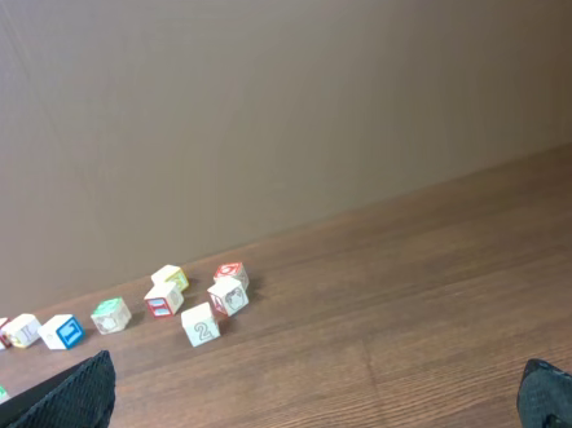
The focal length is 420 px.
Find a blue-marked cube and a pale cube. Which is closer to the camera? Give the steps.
Blue-marked cube: at (60, 331), depth ≈ 49.5 cm
Pale cube: at (198, 322), depth ≈ 43.2 cm
Depths: 43.2 < 49.5
Answer: pale cube
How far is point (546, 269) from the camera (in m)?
0.408
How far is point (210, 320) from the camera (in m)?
0.436
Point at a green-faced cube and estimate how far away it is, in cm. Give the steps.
Pixel: (111, 314)
Endpoints: (103, 301), (118, 330)
Size in pixels = √((118 - 103)² + (330 - 301)²) = 33 px
Real size ≈ 3.9 cm
Depth = focal length × real size / size in pixels = 420 × 3.9 / 33 = 49.6 cm
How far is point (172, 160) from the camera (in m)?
0.576
